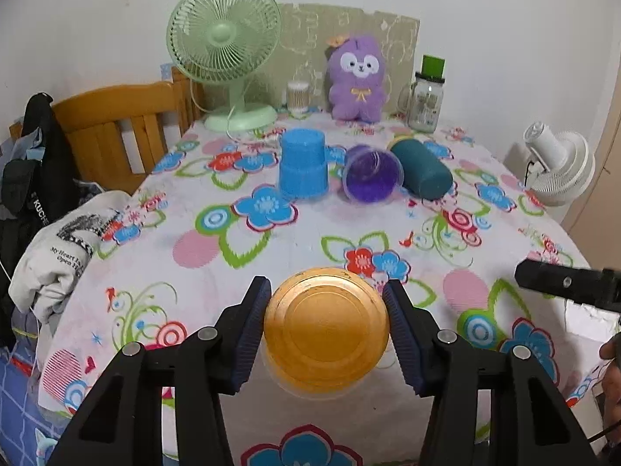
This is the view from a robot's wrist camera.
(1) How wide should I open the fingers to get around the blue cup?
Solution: 59 mm
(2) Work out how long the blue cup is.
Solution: 89 mm
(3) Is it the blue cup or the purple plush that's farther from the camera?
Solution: the purple plush
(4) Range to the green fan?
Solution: 362 mm
